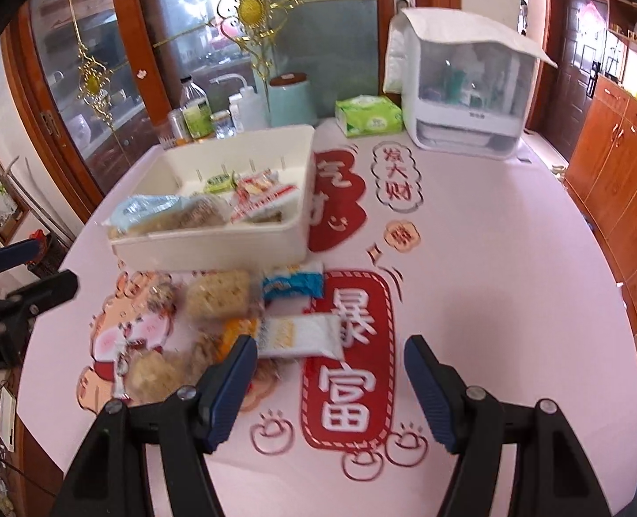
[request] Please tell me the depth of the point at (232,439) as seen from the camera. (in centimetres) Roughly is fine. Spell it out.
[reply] twenty-two centimetres
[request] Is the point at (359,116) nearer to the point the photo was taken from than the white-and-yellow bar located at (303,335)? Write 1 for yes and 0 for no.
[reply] 0
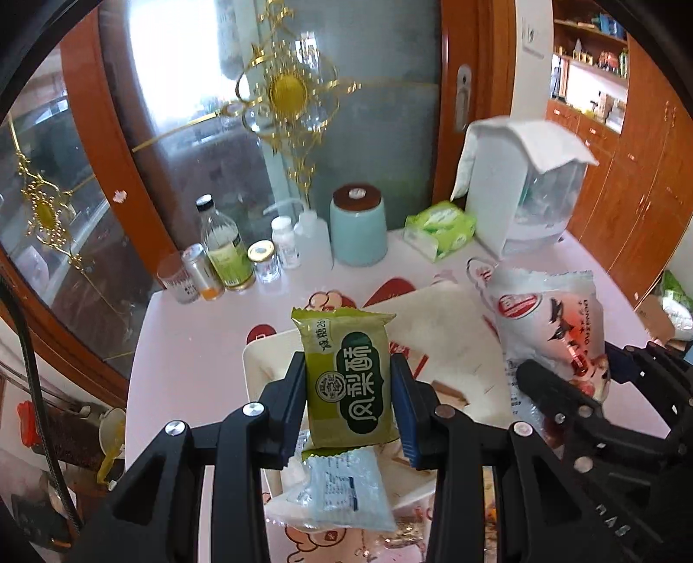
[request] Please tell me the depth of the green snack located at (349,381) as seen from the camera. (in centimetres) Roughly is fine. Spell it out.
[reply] eleven centimetres
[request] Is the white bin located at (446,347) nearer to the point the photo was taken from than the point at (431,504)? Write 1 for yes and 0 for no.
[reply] 0
